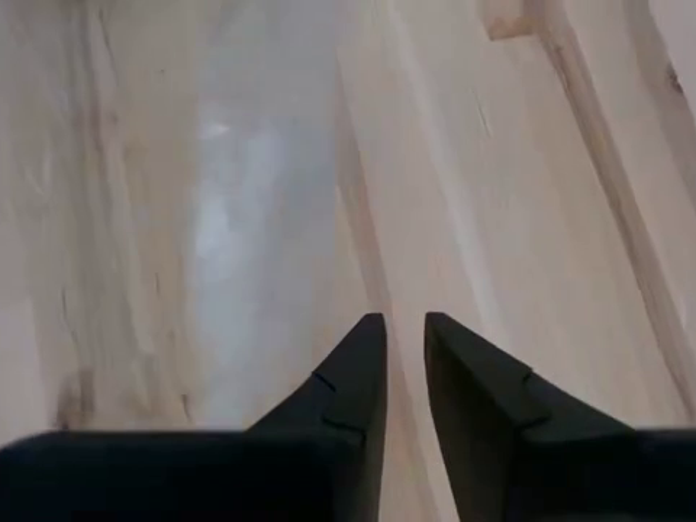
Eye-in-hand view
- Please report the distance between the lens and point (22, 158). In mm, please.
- about 200 millimeters
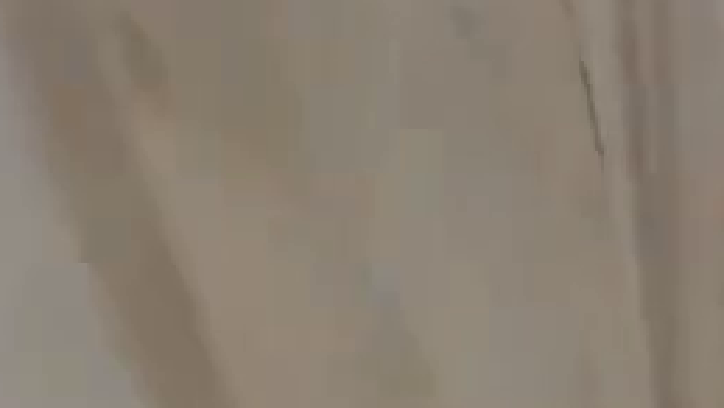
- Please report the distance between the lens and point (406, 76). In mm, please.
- about 177 millimeters
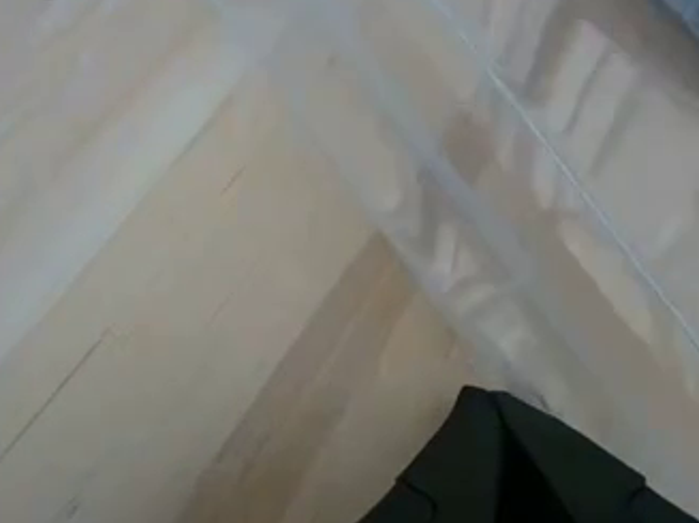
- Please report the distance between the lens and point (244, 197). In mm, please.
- about 120 millimeters
